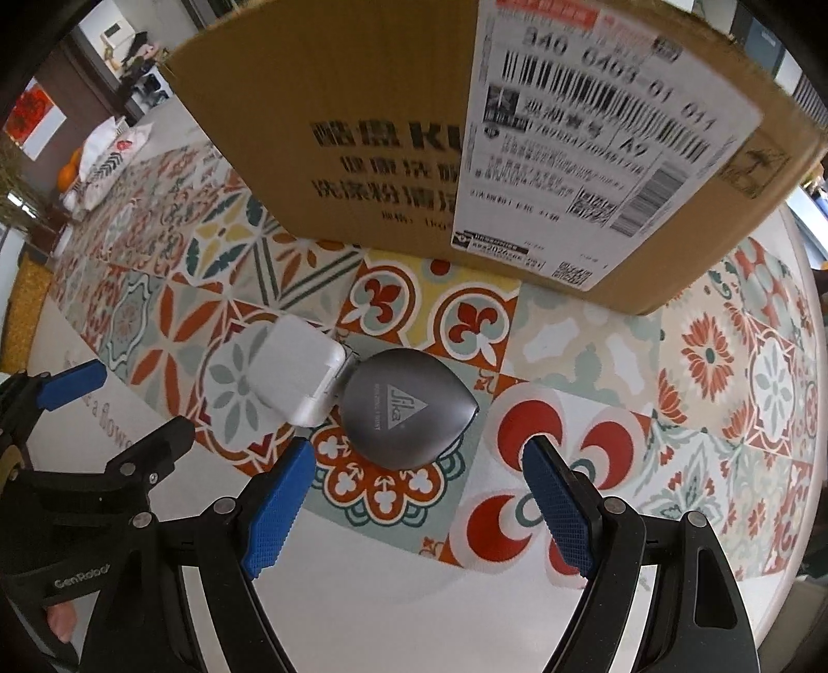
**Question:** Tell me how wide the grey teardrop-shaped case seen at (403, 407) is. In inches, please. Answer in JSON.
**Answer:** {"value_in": 2.1}

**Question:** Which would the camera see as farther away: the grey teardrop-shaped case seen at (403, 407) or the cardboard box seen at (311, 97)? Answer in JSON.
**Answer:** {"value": "grey teardrop-shaped case"}

